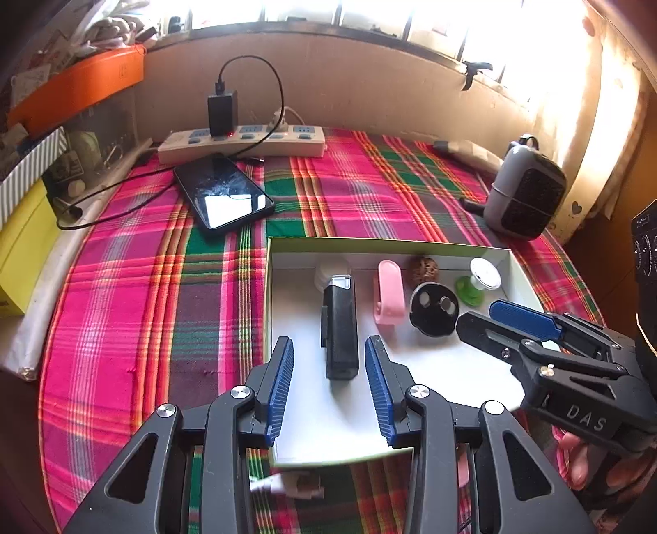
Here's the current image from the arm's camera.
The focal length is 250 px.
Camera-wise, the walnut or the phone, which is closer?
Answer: the walnut
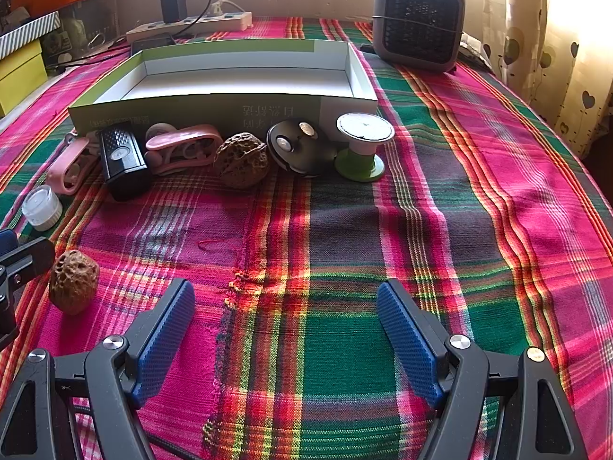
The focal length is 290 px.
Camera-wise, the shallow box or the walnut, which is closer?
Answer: the walnut
